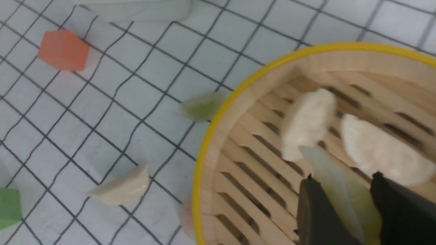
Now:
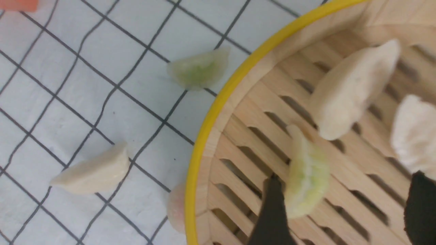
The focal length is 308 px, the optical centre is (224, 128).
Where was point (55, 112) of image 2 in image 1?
[92, 142]
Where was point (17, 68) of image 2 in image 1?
[66, 110]
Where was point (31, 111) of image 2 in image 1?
[74, 142]
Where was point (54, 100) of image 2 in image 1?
[92, 133]
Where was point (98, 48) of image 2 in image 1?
[129, 93]
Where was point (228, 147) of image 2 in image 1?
[227, 162]
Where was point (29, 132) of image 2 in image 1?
[71, 158]
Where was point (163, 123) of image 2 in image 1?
[177, 148]
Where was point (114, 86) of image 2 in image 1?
[140, 121]
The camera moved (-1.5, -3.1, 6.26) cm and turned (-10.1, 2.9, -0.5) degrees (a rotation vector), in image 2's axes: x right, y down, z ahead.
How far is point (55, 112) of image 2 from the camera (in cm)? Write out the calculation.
Same point in image 1: (92, 142)
Lens distortion: small
Without the rotation = (92, 142) rotated by (10.1, -2.9, 0.5) degrees = (72, 86)
Parallax in y = 86 - 112 = -26 px
Pixels from centre = 86 - 128 = -42 px
Depth = (focal length × move down - pixels from centre × move ahead) / parallax = (308 × (-3.1) - (-42) × 6.26) / (-26) = (-954.8 - (-262.92)) / (-26) = -691.88 / (-26) = 26.6 cm
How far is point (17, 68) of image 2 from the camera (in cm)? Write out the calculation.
Same point in image 1: (66, 110)
Lens distortion: small
Without the rotation = (66, 110) rotated by (10.1, -2.9, 0.5) degrees = (41, 51)
Parallax in x = 41 - 17 = 24 px
Pixels from centre = 41 - 224 = -183 px
Depth = (focal length × move right - pixels from centre × move ahead) / parallax = (308 × (-1.5) - (-183) × 6.26) / 24 = (-462 - (-1145.58)) / 24 = 683.58 / 24 = 28.5 cm
